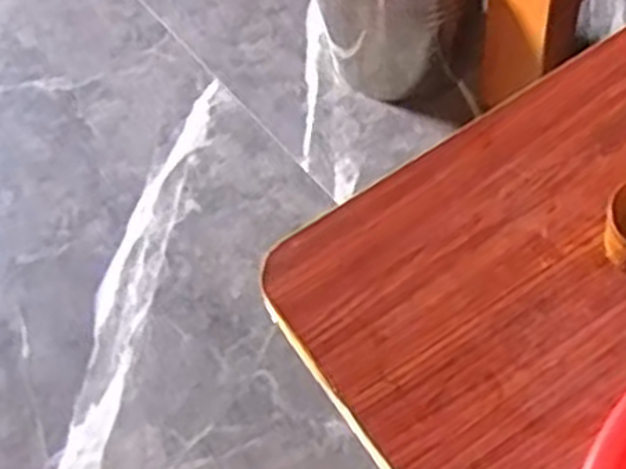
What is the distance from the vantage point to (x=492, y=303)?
21.16 inches

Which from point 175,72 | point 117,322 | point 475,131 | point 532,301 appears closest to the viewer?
point 532,301

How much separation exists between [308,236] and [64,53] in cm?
89.0

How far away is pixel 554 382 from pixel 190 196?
28.79 inches

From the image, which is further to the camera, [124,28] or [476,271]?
[124,28]

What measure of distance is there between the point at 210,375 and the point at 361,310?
0.541 metres

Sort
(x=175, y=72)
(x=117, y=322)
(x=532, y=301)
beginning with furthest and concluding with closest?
(x=175, y=72)
(x=117, y=322)
(x=532, y=301)

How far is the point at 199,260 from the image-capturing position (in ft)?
3.670

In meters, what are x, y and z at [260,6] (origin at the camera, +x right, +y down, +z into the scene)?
(-0.072, -0.317, 1.305)

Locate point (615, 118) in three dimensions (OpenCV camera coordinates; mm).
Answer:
(197, -76, 594)

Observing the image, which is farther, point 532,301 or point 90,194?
point 90,194

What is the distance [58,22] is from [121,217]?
371 mm

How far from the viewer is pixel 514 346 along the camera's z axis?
52.4 cm

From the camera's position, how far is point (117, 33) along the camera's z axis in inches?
53.16

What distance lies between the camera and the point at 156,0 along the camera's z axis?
1357mm

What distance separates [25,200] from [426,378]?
2.672 ft

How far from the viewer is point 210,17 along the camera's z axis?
132.4 centimetres

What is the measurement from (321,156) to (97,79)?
0.332 m

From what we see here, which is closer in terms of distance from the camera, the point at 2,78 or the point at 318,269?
the point at 318,269

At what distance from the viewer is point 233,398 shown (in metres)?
1.028

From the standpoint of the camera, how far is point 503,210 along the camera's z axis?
56.7 centimetres

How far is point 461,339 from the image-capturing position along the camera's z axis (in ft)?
1.733

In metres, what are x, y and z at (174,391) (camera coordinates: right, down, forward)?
(-0.153, 0.176, 1.044)
